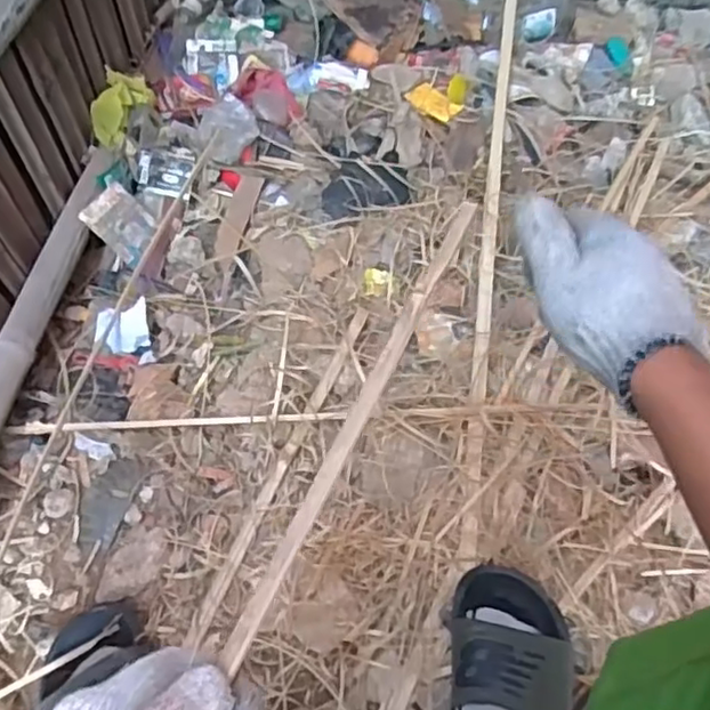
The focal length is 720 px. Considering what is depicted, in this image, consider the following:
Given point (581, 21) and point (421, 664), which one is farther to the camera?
point (581, 21)

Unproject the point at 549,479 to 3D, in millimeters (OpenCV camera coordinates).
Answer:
(221, 142, 811)

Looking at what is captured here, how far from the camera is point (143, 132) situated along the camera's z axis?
1.009m

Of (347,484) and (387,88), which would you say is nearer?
(347,484)

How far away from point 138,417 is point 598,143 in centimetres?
78.0

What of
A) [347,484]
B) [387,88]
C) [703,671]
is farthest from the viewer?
[387,88]

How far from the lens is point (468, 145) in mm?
1044

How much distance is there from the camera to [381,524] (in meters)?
0.789

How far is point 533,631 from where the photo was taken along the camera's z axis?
68.6 cm

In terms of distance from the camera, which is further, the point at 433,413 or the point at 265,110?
the point at 265,110

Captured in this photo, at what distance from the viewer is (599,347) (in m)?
0.397

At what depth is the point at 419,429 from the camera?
831 millimetres

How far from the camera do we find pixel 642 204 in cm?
100.8

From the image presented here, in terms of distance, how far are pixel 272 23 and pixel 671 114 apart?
2.082 feet

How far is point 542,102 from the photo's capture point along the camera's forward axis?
1.115m

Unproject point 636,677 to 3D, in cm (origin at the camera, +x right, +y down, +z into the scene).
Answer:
(21.1, 24.1, 53.6)

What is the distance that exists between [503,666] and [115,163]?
0.787 m

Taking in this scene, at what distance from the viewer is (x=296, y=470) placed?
82.2 centimetres

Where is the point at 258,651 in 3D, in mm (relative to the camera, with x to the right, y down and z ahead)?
(-100, 307, 742)

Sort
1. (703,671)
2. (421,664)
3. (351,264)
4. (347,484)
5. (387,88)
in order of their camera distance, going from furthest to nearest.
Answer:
(387,88)
(351,264)
(347,484)
(421,664)
(703,671)

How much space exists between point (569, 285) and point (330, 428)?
0.473m

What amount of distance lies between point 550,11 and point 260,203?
0.605 metres

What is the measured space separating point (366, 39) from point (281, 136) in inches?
9.68
